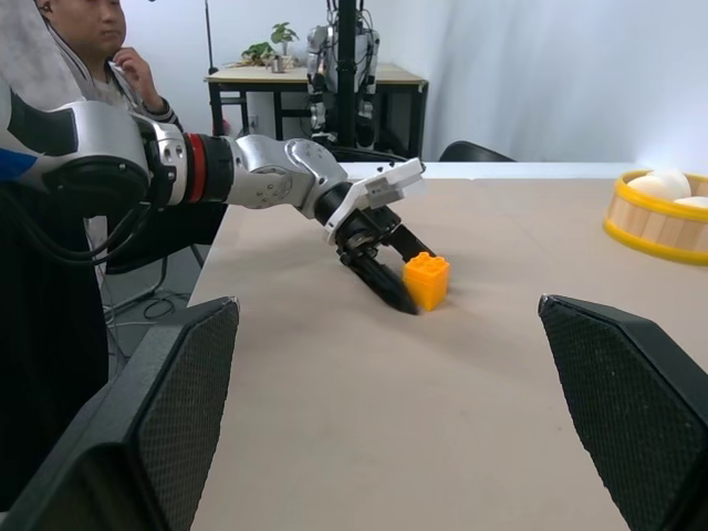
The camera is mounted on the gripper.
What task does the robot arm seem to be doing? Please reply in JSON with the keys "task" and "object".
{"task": "grasping or handling a block on a table", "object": "yellow-orange toy block"}
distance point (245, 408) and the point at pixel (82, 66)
106 centimeters.
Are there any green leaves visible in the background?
Yes, on the back table.
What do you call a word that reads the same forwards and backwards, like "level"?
A word that reads the same in both directions is called a palindrome.
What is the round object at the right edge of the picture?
It is a round wooden container with yellow bands, holding some white rounded items.
